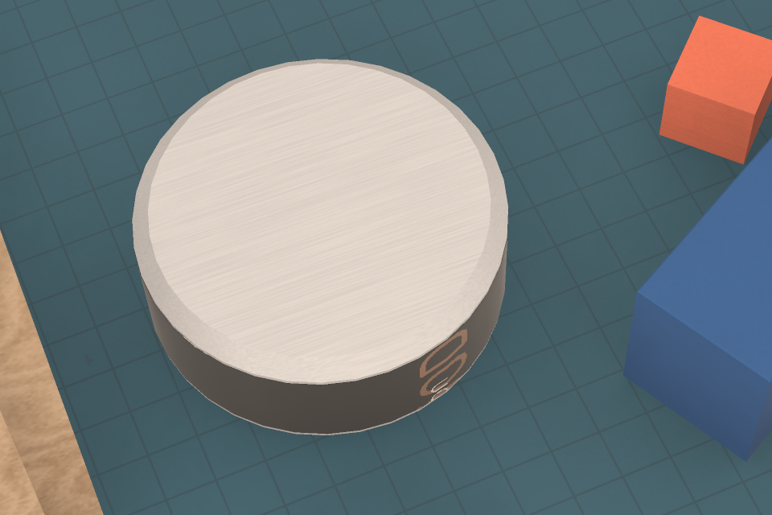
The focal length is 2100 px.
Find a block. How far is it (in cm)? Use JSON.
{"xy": [719, 90], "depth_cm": 49.8}
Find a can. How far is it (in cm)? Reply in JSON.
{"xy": [322, 245], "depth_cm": 46.5}
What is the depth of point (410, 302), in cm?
45.7
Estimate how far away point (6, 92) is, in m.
0.530
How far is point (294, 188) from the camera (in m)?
0.472
